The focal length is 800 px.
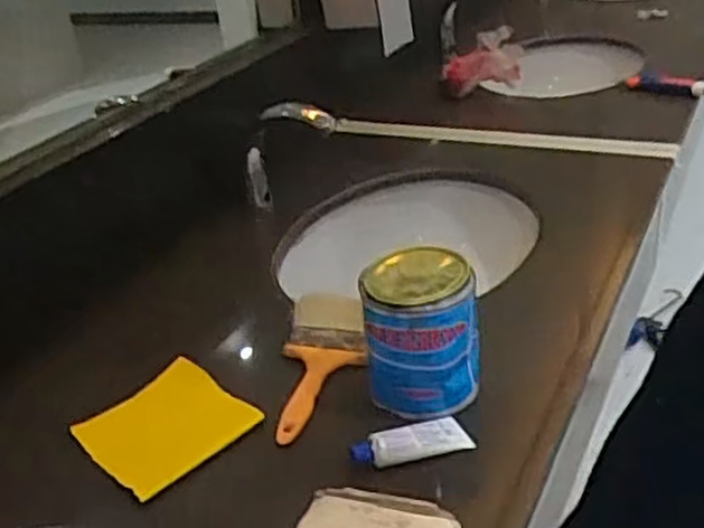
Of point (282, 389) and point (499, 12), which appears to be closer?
point (282, 389)

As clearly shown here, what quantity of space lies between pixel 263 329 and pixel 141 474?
681 millimetres

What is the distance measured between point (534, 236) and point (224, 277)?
0.508m

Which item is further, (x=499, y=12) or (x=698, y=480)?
(x=499, y=12)

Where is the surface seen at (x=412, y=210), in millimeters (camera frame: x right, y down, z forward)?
(94, -83, 1252)

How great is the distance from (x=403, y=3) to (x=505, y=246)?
57.0 centimetres

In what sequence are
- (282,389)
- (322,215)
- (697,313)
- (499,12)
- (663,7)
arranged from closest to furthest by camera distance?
(697,313) < (322,215) < (282,389) < (499,12) < (663,7)

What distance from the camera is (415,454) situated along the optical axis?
27.95 inches

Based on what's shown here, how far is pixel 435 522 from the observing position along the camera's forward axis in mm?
623

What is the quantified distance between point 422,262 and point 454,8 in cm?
104.3

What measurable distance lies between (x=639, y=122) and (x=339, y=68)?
62.2cm

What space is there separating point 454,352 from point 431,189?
57.5 centimetres

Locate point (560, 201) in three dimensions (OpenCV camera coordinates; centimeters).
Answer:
(32.4, -9.7, 126.2)

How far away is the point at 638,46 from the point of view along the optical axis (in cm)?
187.2

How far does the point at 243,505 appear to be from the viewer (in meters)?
0.688

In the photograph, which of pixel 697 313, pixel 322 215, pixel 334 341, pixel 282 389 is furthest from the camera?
pixel 282 389

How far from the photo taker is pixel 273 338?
1.392 metres

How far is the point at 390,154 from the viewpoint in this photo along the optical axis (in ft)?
4.699

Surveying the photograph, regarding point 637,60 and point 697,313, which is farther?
point 637,60

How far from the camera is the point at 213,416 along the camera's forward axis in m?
0.774

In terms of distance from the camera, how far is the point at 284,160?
1.395 meters

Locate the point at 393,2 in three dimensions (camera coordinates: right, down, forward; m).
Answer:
(0.079, -0.498, 1.524)

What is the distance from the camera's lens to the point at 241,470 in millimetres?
715
